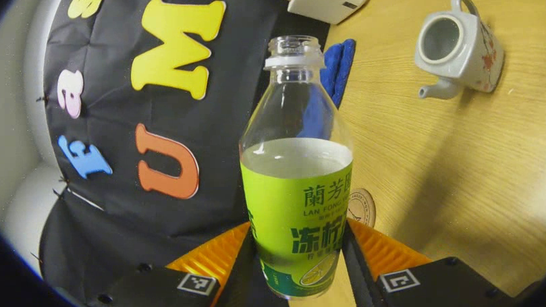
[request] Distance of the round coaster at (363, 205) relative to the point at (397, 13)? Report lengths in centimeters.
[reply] Roughly 33.9 cm.
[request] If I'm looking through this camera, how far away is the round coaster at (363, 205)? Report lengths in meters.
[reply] Roughly 0.265 m.
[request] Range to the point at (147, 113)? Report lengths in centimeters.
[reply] Roughly 61.6 cm.
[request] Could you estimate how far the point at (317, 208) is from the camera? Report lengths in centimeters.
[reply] Roughly 9.1 cm.
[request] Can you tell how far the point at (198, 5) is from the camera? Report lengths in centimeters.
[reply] Roughly 46.1 cm.
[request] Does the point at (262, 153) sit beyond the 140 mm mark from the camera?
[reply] No.
